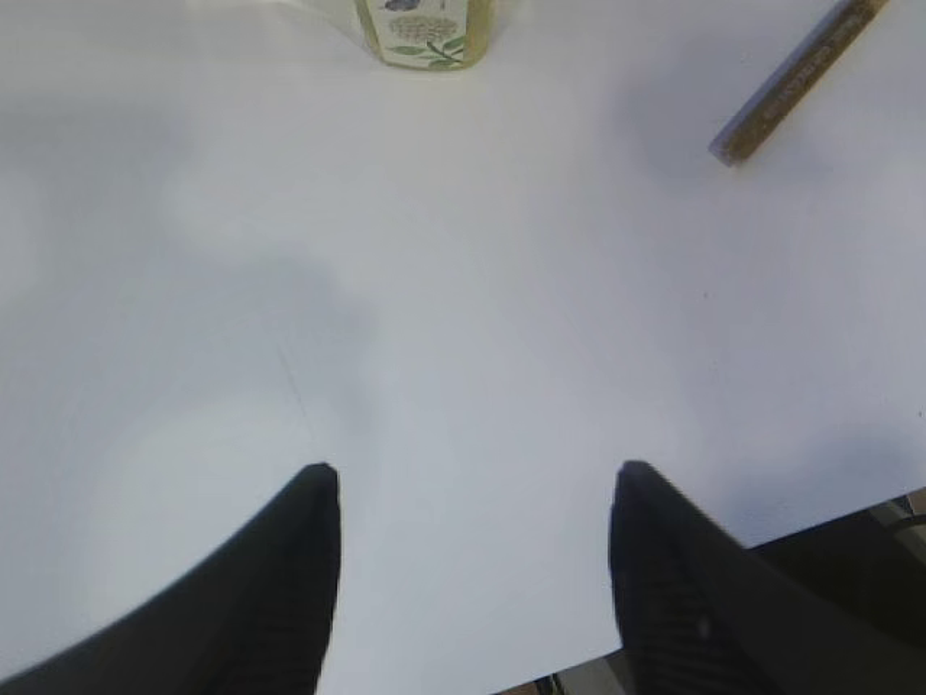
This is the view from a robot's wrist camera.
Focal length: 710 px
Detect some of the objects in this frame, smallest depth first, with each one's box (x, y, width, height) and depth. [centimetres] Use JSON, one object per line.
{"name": "floral glass bottle", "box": [356, 0, 137, 71], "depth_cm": 29.7}
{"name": "brown wooden stick", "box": [710, 0, 178, 165], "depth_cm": 33.3}

